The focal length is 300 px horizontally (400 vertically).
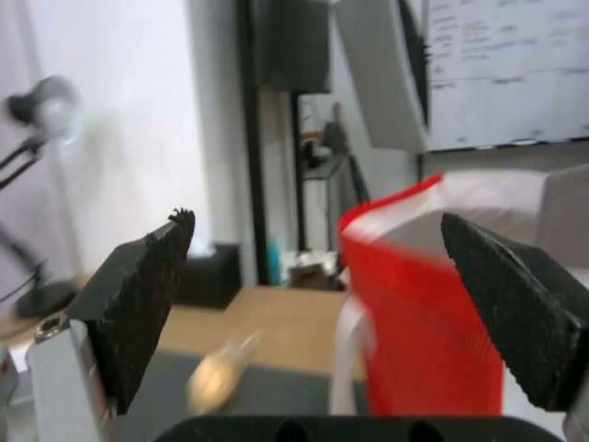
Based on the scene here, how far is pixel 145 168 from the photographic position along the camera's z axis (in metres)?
0.87

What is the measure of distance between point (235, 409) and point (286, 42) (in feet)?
2.81

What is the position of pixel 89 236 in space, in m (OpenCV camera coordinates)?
(-0.675, 0.039, 0.976)

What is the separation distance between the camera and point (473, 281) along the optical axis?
0.10 m

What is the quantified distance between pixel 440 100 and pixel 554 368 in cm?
280.0

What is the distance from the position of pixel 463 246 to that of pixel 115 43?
969 millimetres

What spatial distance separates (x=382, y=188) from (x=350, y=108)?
657 mm

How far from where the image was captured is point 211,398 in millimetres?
471

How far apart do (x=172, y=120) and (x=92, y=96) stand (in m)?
0.27

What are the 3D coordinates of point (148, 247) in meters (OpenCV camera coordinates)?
(-0.046, 0.006, 0.093)

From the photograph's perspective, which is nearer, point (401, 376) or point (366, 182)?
point (401, 376)

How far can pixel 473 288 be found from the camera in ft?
0.33

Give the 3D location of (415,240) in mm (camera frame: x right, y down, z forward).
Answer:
(141, 18, 350)

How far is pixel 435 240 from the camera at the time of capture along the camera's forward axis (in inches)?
14.03

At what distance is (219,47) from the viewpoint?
34.48 inches

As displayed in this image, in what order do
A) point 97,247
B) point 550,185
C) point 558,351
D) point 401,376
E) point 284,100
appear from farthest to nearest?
1. point 284,100
2. point 97,247
3. point 550,185
4. point 401,376
5. point 558,351

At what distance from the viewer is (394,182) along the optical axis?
2.87m

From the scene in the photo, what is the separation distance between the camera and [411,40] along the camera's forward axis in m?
1.50

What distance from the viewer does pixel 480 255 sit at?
0.10m

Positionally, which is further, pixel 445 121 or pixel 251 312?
pixel 445 121

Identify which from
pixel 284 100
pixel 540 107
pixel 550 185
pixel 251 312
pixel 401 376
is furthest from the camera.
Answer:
pixel 540 107

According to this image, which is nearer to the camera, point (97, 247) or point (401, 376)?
point (401, 376)

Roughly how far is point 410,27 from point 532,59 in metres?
1.48
